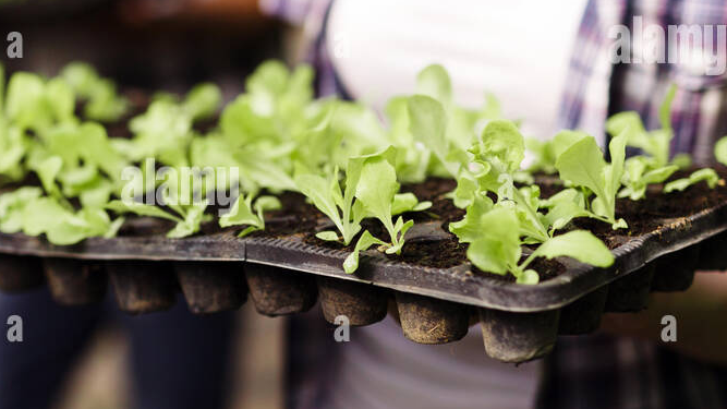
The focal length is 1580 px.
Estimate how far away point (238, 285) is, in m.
0.802
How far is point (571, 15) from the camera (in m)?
0.930
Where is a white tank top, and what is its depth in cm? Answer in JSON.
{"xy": [388, 386], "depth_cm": 101.1}
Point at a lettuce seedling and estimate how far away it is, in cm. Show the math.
Pixel: (509, 244)
Endpoints: (449, 227), (613, 261)
Span in the image = √((613 - 449)² + (261 - 227)²) = 167 px
Real span ≈ 7.5 cm
Depth = focal length × real span / span in the image = 1580 × 7.5 / 167 = 71.0 cm
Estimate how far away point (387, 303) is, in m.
0.755
